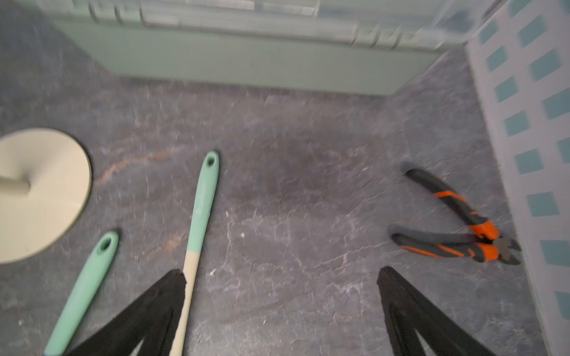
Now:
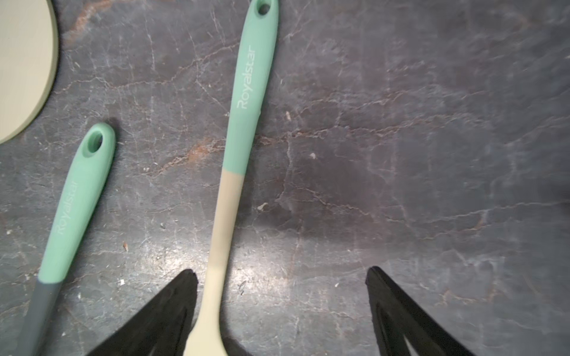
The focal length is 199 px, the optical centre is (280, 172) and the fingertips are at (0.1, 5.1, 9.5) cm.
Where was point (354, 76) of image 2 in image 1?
[262, 189]
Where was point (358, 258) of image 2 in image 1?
[276, 299]
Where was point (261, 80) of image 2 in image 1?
[210, 197]
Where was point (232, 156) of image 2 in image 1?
[193, 241]
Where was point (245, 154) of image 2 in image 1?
[201, 239]
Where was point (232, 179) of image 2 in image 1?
[193, 256]
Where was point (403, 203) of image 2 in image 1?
[298, 257]
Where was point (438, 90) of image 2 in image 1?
[306, 191]
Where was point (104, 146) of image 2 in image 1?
[111, 246]
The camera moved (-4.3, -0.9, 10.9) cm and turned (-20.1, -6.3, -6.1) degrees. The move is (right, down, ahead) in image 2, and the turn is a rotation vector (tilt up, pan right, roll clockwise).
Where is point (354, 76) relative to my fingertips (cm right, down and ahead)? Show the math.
In image 1: (262, 189)
Lens distortion: small
Corrected for the turn = (262, 189) rotated by (20.1, 6.3, 6.1) degrees = (286, 117)
Parallax in x = 286 - 354 = -68 px
Pixels from centre = 286 - 280 = 6 px
Depth = (focal length * move right - pixels from centre * move ahead) / parallax = (199 * (-4.3) - 6 * 10.9) / (-68) = (-855.7 - 65.4) / (-68) = -921.1 / (-68) = 13.5 cm
Right of the camera: about 5.0 cm
Down from the camera: about -6.0 cm
Offset = (right, down, depth) - fingertips = (5.0, -6.0, 13.5) - (0.1, 5.1, 9.5) = (4.9, -11.1, 4.0) cm
Between the fingers? no
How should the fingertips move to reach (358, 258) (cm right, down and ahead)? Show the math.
In image 1: (276, 299)
Lens distortion: small
Corrected for the turn = (276, 299) rotated by (20.1, 6.3, 6.1) degrees = (289, 216)
Parallax in x = 289 - 358 = -69 px
Pixels from centre = 289 - 280 = 9 px
Depth = (focal length * move right - pixels from centre * move ahead) / parallax = (199 * (-4.3) - 9 * 10.9) / (-69) = (-855.7 - 98.1) / (-69) = -953.8 / (-69) = 13.8 cm
Right of the camera: about 5.4 cm
Down from the camera: about 5.6 cm
Offset = (right, down, depth) - fingertips = (5.4, 5.6, 13.8) - (0.1, 5.1, 9.5) = (5.3, 0.5, 4.3) cm
Between the fingers? no
